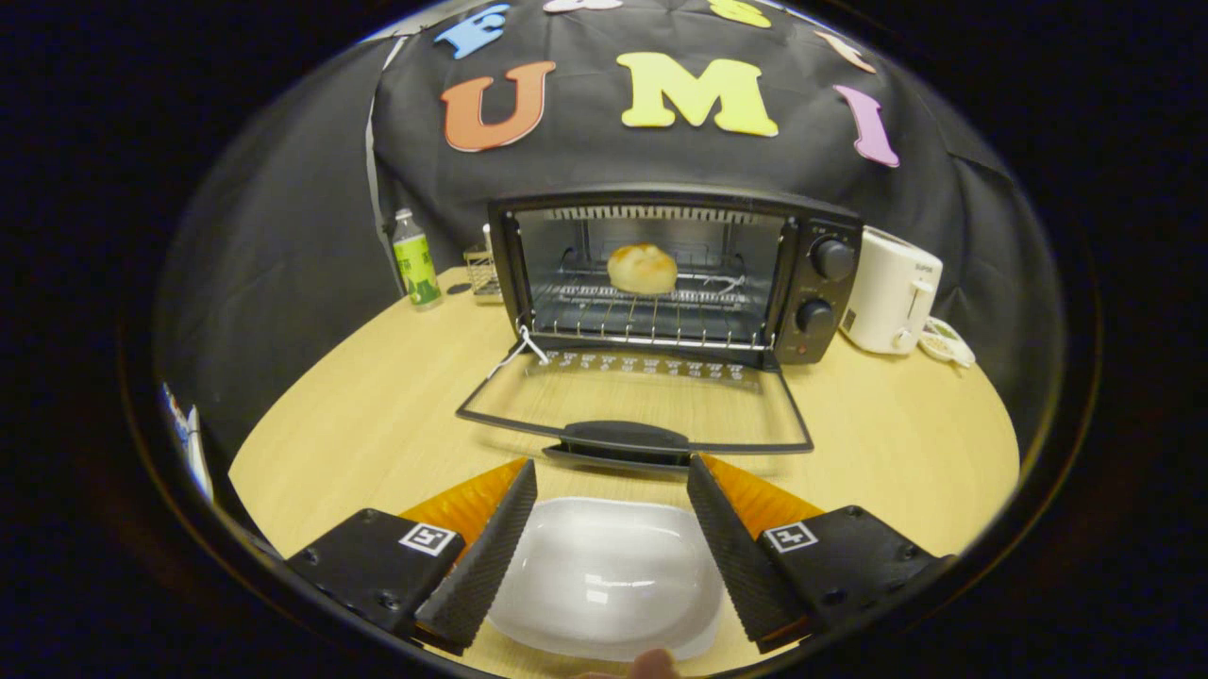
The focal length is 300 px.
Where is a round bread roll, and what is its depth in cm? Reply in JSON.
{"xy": [642, 268], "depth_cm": 27.8}
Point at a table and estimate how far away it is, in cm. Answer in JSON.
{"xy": [359, 415], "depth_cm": 21.8}
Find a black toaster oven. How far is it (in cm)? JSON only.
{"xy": [812, 273], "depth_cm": 20.9}
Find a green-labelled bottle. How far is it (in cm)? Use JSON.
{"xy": [415, 259], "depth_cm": 39.5}
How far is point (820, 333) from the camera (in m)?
0.229
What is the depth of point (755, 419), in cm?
22.1
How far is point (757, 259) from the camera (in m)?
0.280
